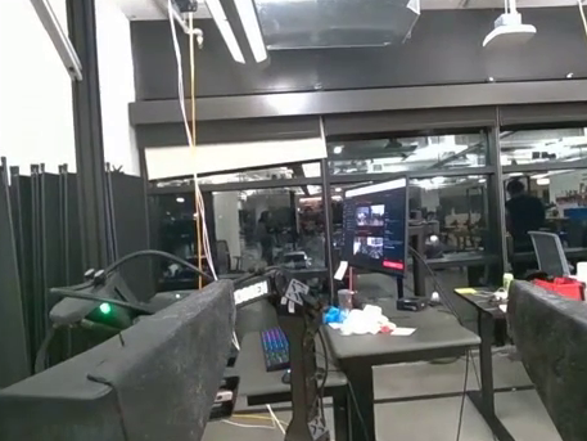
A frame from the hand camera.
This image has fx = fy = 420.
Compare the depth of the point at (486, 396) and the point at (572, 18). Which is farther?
the point at (572, 18)
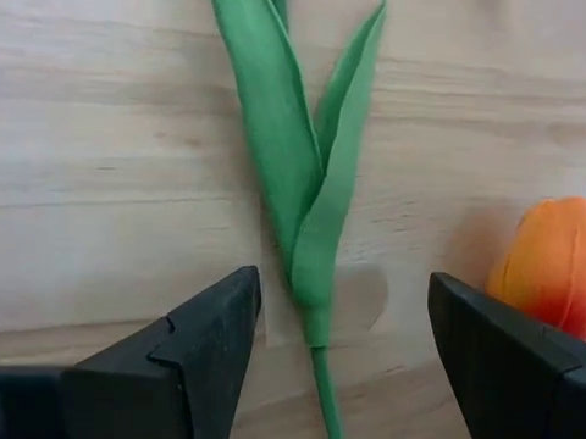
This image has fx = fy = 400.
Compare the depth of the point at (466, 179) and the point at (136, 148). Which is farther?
the point at (466, 179)
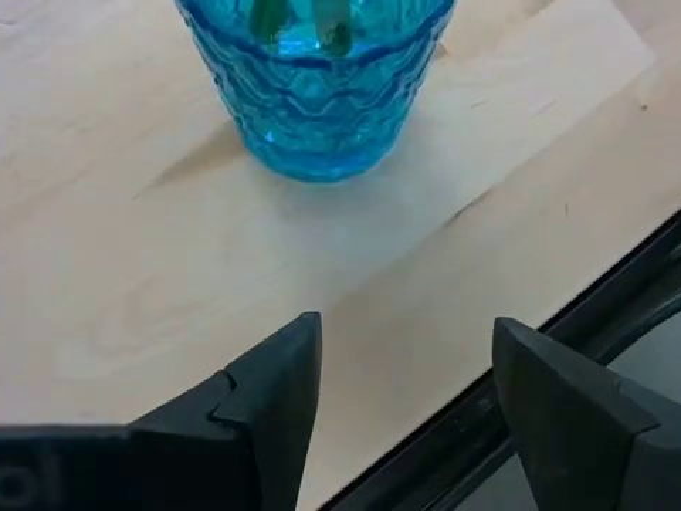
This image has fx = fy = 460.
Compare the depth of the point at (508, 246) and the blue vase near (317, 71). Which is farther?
the point at (508, 246)
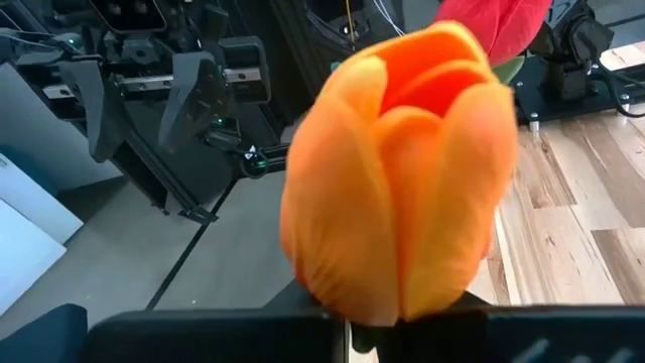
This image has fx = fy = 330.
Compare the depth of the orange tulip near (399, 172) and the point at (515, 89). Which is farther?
the point at (515, 89)
